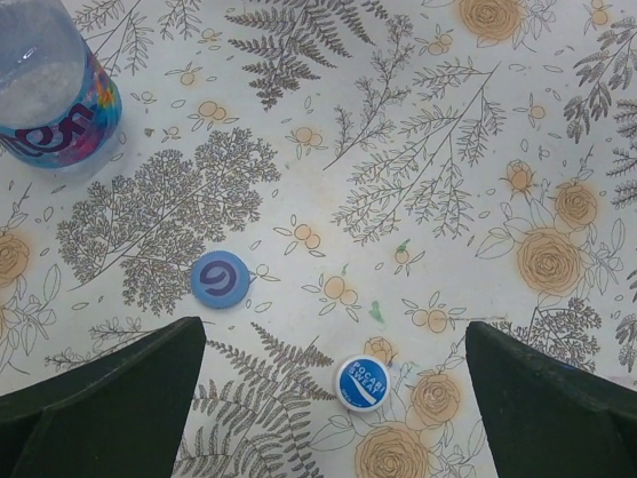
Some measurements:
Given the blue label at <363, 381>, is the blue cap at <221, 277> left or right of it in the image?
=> Left
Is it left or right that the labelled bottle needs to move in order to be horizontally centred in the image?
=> Right
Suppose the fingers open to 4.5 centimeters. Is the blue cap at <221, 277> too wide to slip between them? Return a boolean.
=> False
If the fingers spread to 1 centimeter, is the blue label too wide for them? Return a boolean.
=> True
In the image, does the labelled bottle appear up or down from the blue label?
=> Up
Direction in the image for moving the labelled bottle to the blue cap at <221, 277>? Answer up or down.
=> Down
